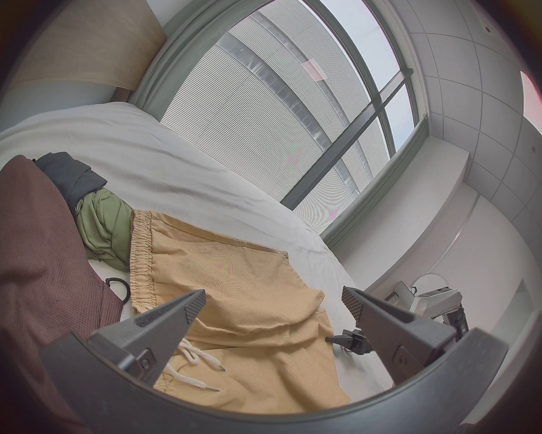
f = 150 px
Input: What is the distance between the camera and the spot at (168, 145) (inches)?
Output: 20.8 in.
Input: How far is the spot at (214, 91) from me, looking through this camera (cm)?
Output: 78.9 cm.
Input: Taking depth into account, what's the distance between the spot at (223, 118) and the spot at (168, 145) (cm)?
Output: 58.4 cm.
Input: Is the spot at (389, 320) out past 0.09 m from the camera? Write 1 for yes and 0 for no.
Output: 0
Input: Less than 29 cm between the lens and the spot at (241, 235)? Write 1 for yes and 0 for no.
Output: 0
